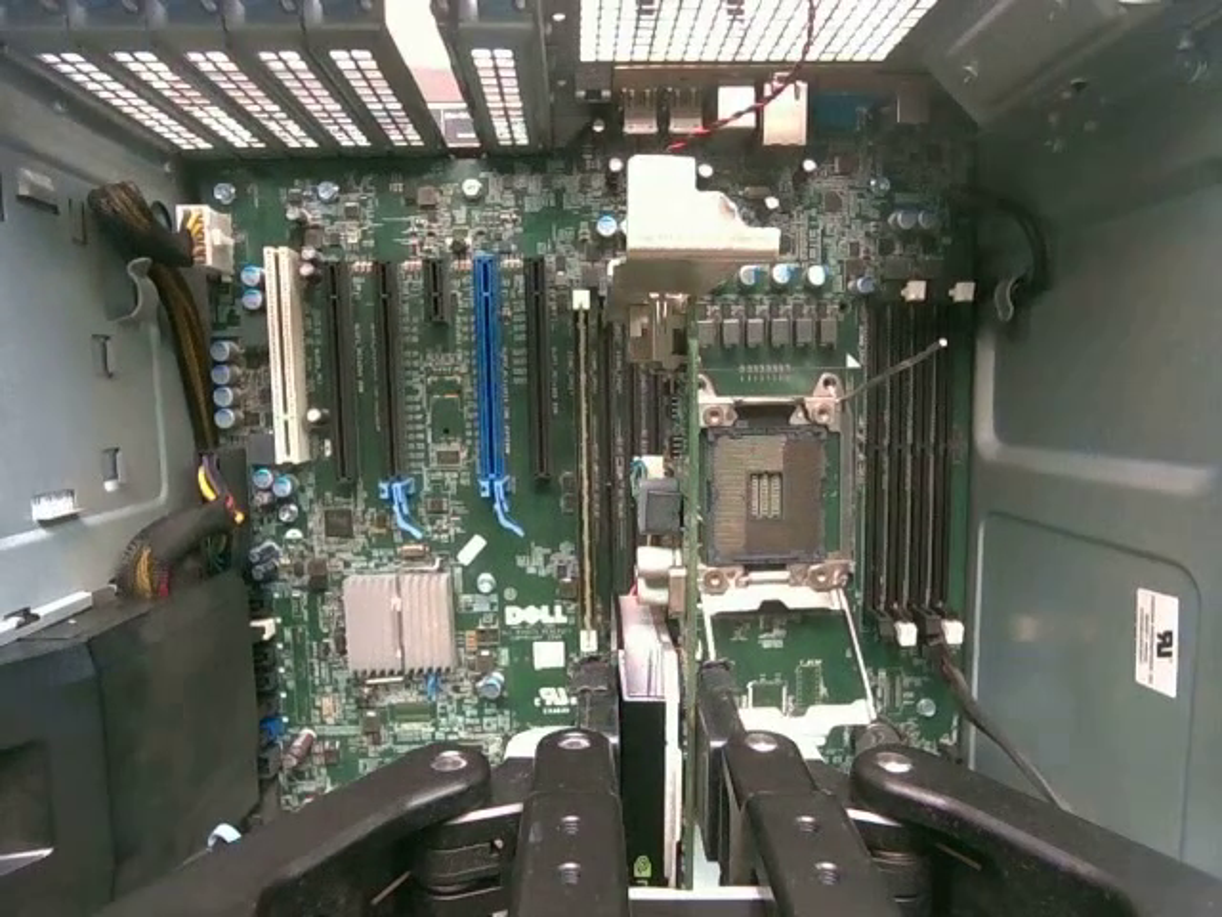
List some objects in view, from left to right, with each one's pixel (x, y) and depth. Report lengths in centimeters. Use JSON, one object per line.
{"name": "black cable bundle", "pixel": [121, 211], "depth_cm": 23.8}
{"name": "black cable bundle", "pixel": [147, 564], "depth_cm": 24.8}
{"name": "green motherboard", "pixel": [457, 530], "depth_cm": 32.0}
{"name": "black cable bundle", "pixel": [944, 665], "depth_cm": 31.3}
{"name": "black cable bundle", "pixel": [1033, 281], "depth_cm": 28.5}

